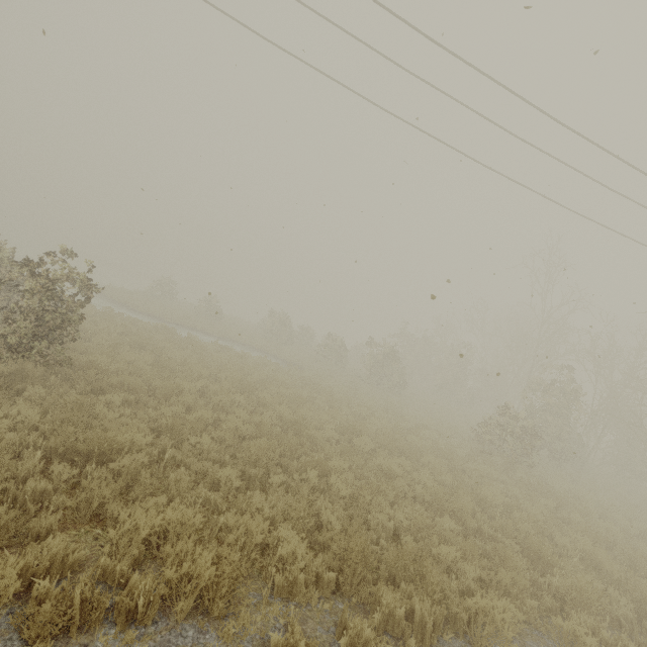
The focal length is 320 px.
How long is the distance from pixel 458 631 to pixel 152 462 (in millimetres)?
5768

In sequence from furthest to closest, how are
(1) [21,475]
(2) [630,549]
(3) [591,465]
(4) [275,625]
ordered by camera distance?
(3) [591,465]
(2) [630,549]
(1) [21,475]
(4) [275,625]

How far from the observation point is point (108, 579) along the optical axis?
12.1 ft

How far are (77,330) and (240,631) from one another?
26.4 feet

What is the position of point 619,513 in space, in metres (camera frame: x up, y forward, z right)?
(-7.02, 11.98, 10.95)

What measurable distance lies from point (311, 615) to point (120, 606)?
226 centimetres

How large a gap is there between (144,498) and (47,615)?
7.43 ft

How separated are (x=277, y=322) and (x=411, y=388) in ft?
42.0

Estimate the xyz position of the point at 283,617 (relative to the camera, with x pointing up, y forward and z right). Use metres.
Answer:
(-3.54, 3.90, -0.48)

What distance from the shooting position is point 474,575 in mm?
5789

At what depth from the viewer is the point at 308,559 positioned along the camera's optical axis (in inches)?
183

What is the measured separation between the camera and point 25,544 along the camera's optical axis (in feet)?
12.5

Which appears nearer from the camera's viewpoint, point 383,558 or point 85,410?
point 383,558

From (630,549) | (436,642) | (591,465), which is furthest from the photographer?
(591,465)

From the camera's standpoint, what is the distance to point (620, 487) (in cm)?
1586

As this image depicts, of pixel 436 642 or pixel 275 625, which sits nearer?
pixel 275 625

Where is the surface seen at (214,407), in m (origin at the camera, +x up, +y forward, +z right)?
(-2.56, 9.80, -3.29)

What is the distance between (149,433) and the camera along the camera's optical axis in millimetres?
6953

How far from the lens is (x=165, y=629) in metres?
3.38

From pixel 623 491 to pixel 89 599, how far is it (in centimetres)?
2180

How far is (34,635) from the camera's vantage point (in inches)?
112

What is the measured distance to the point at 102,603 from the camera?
3443 millimetres

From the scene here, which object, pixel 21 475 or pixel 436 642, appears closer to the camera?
pixel 436 642
